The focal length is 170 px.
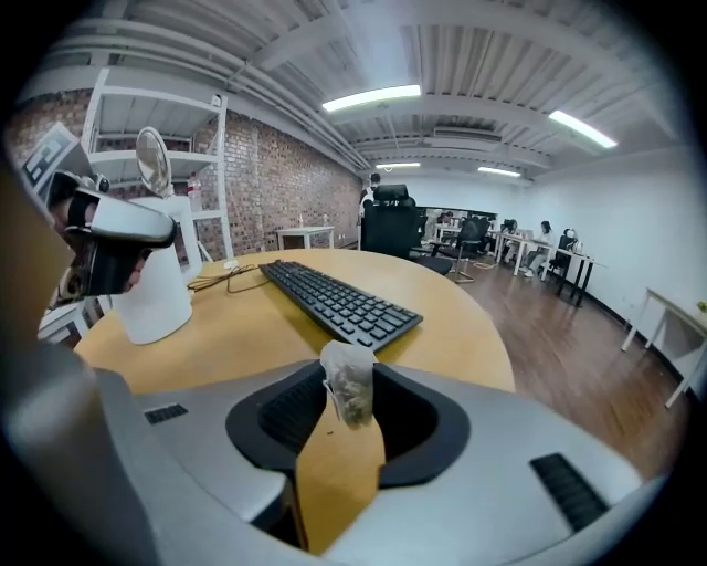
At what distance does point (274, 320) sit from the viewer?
252 millimetres

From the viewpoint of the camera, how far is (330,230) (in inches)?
110.02

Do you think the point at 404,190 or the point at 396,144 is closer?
the point at 404,190

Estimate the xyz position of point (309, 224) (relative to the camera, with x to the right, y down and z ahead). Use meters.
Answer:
(-0.797, -1.124, 3.143)

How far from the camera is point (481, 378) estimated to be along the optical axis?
0.450 ft

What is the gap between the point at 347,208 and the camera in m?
4.711

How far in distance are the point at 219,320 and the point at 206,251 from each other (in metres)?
1.608

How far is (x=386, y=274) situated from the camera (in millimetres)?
443

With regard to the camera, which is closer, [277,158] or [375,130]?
[277,158]

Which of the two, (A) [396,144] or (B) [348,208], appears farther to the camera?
(B) [348,208]

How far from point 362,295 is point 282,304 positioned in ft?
0.486

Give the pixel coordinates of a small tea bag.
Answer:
(351, 385)

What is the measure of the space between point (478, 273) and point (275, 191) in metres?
3.751

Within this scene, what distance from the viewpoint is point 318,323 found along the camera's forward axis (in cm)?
23.2

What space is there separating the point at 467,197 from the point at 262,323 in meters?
5.828

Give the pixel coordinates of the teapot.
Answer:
[154,291]

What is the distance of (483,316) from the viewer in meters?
0.241

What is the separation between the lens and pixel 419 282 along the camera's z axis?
38.8 centimetres

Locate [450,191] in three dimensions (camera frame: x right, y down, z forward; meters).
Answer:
(2.928, -2.679, 4.203)
